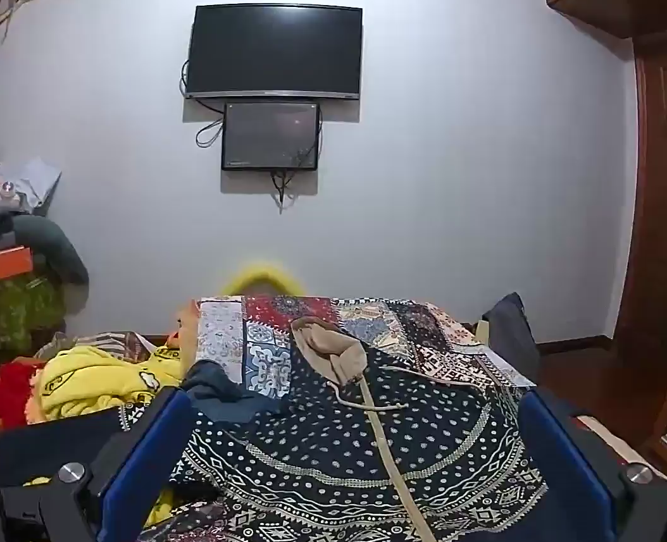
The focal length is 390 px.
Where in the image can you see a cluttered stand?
(6, 265)

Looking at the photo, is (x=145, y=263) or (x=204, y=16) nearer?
(x=204, y=16)

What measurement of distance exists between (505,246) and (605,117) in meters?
1.060

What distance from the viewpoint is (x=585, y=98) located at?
1.668 metres

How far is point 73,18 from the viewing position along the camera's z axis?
1.244m

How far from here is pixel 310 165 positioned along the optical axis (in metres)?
1.522

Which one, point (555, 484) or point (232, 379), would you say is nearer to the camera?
point (555, 484)

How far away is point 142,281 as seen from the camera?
1595 millimetres

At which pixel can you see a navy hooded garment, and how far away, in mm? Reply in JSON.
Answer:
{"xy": [354, 479], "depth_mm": 451}

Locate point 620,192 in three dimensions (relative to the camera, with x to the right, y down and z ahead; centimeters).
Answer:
(171.0, -48.6, 182.8)

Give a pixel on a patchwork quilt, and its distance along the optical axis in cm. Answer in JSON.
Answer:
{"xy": [417, 328], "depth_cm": 92.5}

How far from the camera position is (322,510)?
1.314 ft

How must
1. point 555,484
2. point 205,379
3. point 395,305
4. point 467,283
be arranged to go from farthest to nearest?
point 467,283, point 395,305, point 205,379, point 555,484

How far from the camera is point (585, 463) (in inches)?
2.75

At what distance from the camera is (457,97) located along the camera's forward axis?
1.593 metres

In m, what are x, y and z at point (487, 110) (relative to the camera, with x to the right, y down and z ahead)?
(0.719, -0.766, 1.622)

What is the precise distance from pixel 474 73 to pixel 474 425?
1626 mm

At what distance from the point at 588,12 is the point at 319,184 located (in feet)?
5.906

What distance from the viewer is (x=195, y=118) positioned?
58.09 inches

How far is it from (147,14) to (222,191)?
935 mm
